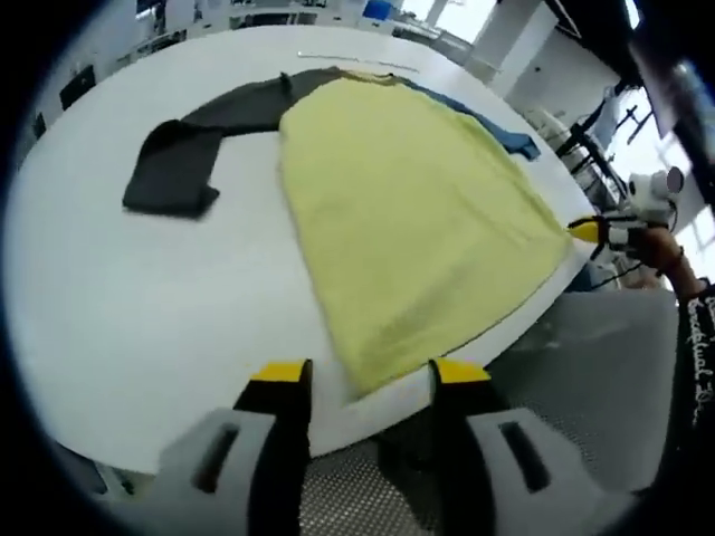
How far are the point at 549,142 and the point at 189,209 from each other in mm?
2637

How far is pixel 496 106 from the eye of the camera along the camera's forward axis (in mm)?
518

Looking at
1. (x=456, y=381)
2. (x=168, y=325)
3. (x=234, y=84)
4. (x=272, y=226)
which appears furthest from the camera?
(x=234, y=84)

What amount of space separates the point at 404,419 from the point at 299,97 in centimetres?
34.7

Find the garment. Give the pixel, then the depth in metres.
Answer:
[409, 211], 0.198 metres

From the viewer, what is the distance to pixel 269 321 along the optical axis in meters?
0.134

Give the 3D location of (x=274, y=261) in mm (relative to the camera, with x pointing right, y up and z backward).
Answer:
(-62, 3, -151)

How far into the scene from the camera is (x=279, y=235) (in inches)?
6.31

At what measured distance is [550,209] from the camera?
11.65 inches

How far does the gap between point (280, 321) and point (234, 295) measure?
0.116ft

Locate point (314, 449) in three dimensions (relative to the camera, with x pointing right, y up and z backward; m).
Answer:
(-0.031, -0.107, -0.106)

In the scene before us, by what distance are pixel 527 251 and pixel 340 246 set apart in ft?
0.698

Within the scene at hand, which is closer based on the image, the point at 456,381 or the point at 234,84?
the point at 456,381

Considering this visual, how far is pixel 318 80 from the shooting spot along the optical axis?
0.895 ft

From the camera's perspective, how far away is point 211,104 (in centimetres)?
20.0

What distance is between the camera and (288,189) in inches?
6.96

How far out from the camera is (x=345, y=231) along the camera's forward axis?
0.569 ft

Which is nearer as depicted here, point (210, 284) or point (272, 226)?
point (210, 284)
